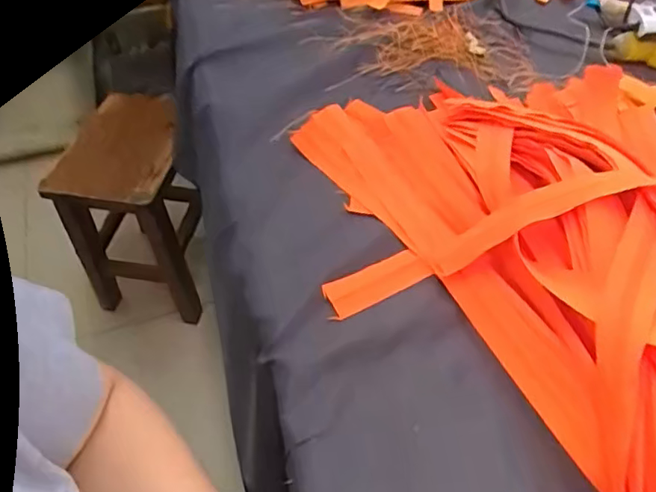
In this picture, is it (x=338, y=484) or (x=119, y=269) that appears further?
(x=119, y=269)

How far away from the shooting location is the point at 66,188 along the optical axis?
1.096m

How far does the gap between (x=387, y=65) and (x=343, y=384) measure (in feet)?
1.438

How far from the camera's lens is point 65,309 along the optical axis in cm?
35.4

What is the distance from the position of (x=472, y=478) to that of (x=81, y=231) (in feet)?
3.456

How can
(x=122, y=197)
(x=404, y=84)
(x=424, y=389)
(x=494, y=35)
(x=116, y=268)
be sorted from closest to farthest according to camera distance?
(x=424, y=389) → (x=404, y=84) → (x=494, y=35) → (x=122, y=197) → (x=116, y=268)

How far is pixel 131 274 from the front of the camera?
4.365 ft

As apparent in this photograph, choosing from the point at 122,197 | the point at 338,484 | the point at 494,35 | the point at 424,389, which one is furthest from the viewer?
the point at 122,197

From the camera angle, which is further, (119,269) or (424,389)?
(119,269)

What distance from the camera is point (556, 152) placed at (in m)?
0.469

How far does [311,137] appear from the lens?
0.569 meters

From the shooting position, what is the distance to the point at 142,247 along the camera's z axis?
1.270 metres

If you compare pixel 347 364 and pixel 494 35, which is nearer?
pixel 347 364

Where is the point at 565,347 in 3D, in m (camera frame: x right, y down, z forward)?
(0.171, 0.073, 0.414)

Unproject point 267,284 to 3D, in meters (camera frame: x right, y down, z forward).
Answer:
(-0.050, 0.032, 0.474)

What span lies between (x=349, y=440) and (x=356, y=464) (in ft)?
0.055

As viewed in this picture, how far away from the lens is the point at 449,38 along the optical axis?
2.396 feet

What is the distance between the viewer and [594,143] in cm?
46.4

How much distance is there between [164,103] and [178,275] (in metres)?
0.385

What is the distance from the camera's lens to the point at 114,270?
1338 mm

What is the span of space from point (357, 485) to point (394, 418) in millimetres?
55

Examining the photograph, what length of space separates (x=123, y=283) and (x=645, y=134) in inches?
44.47

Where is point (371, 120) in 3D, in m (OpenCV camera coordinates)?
(0.046, -0.130, 0.598)
